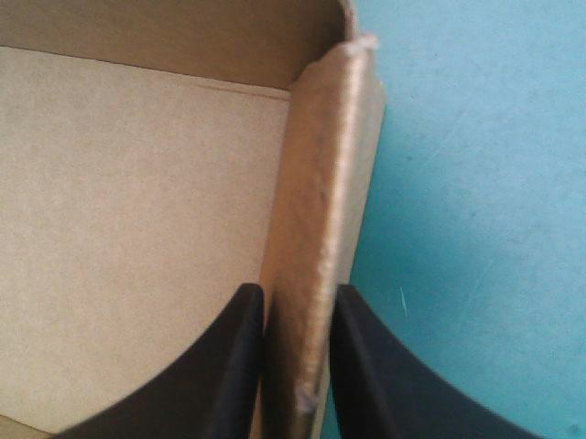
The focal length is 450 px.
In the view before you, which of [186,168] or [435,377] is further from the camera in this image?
[186,168]

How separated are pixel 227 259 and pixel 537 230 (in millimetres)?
122

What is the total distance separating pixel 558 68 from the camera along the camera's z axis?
0.534 feet

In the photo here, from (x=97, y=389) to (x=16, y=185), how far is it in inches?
4.03

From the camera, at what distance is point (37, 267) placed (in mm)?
214

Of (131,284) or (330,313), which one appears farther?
(131,284)

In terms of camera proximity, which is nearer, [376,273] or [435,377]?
[435,377]

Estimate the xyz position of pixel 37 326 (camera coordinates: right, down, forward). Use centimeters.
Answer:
(-12.1, 6.1, 21.7)

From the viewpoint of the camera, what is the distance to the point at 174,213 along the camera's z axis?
0.20 metres

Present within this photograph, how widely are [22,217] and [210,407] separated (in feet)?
0.62

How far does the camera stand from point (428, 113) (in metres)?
0.17

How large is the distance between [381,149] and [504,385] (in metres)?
0.10

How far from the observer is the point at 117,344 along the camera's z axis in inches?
8.18

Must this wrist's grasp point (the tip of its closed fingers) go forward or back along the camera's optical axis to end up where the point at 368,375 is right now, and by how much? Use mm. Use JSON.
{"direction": "back", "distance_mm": 45}

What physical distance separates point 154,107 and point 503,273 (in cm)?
15.5

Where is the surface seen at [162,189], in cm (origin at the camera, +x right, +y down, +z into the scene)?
(-5.6, -0.4, 19.7)

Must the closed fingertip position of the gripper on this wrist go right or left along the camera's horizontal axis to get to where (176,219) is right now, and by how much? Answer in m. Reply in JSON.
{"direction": "left", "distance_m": 0.052}

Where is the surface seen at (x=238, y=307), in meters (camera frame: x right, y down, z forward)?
(-0.012, 0.025, 0.102)

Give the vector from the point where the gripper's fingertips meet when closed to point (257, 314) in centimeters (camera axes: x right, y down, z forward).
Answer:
(-0.9, -0.6, -1.9)

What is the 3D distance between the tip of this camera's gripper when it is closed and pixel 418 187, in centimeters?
8.1

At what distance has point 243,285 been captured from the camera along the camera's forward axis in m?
0.12

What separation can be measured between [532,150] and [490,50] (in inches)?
1.56

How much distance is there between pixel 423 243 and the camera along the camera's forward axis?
0.583 feet

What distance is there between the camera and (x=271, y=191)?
187 millimetres

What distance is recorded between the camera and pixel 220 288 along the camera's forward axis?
0.20 metres
